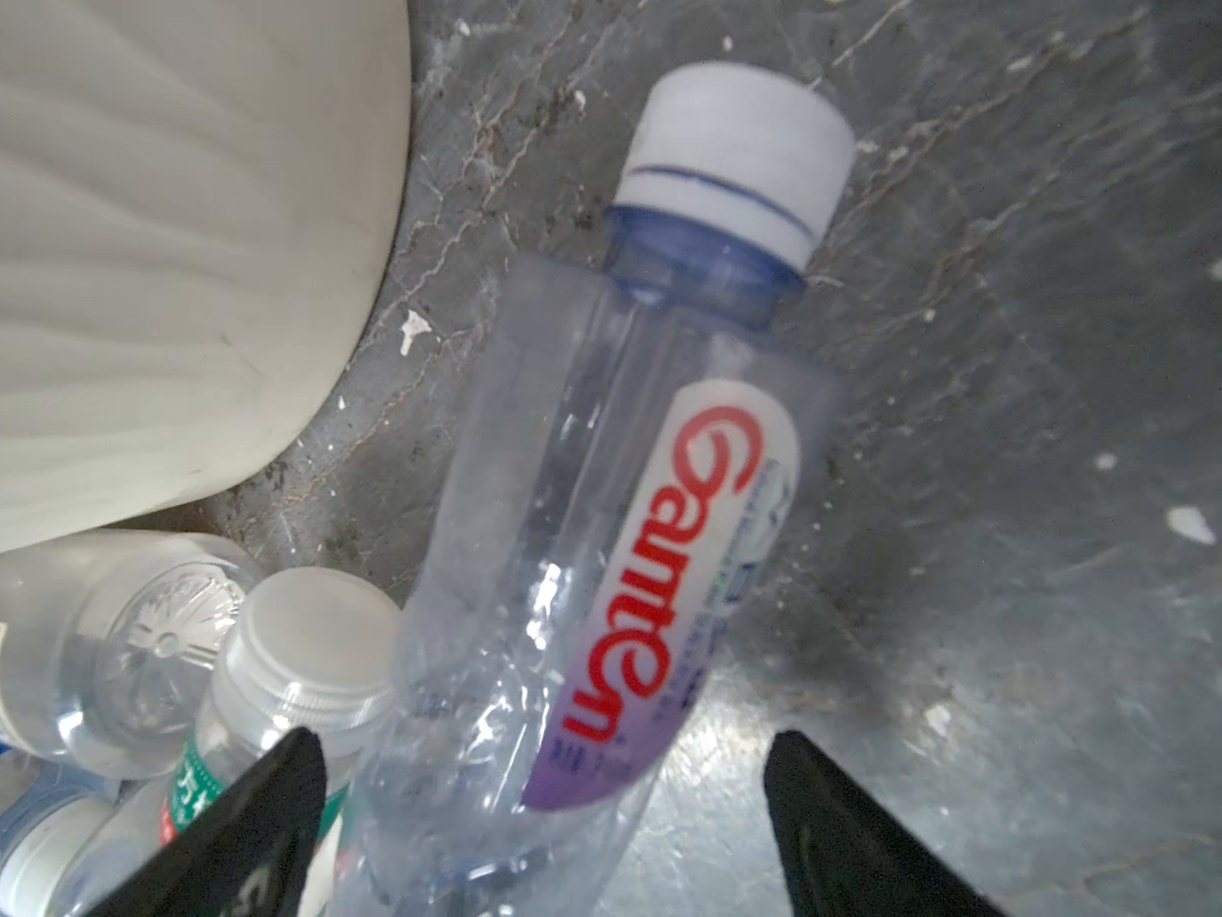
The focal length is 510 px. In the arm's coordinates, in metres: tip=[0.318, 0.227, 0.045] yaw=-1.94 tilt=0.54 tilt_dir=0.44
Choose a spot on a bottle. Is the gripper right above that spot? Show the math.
Bottle: pixel (648, 422)
Going straight down, the gripper lands at: (541, 752)
Error right in the picture ≈ 0.023 m
Error up in the picture ≈ 0.057 m
Picture right, in the arm's axes = (cos(yaw), sin(yaw)) = (cos(-1.94), sin(-1.94)) = (-0.361, -0.933)
Picture up, in the arm's axes = (-sin(yaw), cos(yaw)) = (0.933, -0.361)
Move = error right × picture right + error up × picture up = 0.023 × (-0.361, -0.933) + 0.057 × (0.933, -0.361) = (0.045, -0.042) m
New position = tip + move = (0.318, 0.227) + (0.045, -0.042) = (0.363, 0.185) m
Distance to move = √(0.045² + (-0.042)²) = 0.062 m
Lined up (within 0.02 m)? 0.062 ≥ 0.02, so no
